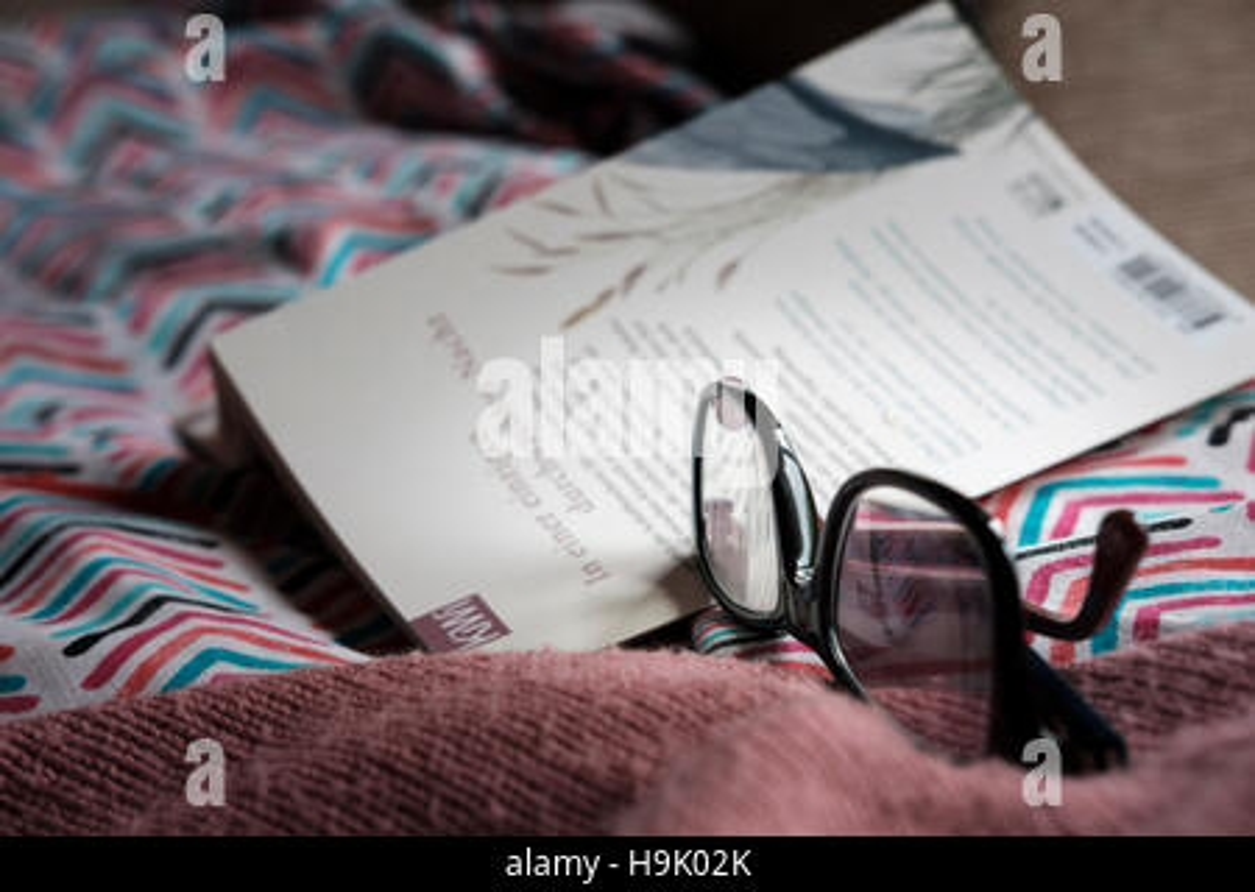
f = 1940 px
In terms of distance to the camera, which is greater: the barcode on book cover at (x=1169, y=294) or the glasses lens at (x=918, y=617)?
the barcode on book cover

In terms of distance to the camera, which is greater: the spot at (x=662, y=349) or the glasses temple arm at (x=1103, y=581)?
the spot at (x=662, y=349)

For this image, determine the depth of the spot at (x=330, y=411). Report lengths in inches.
roughly 18.1 in

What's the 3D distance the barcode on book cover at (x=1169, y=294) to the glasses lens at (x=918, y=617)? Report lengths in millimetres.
roughly 143 mm

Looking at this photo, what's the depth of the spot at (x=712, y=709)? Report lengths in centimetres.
roughly 33.9 cm

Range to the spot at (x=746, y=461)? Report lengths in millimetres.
roughly 408 mm

